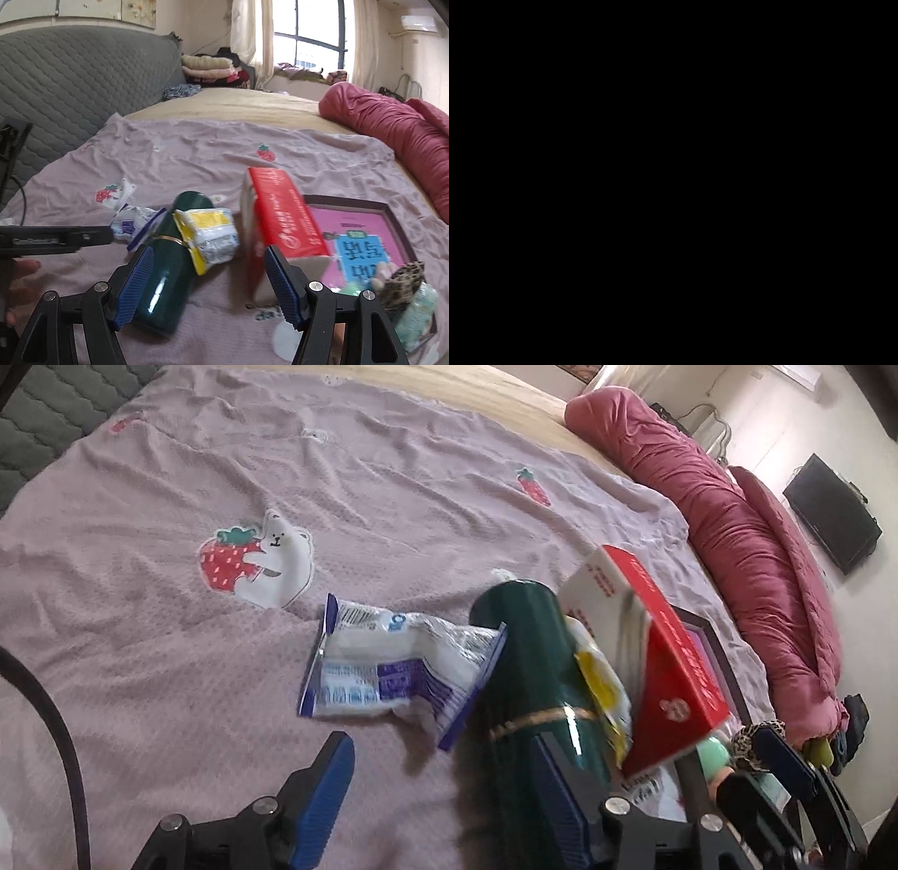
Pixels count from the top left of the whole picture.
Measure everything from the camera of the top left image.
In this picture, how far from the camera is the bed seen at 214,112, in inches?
The depth is 34.9 inches.
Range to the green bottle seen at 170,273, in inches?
Roughly 6.9 inches from the viewpoint.
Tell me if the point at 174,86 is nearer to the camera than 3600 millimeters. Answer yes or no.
yes
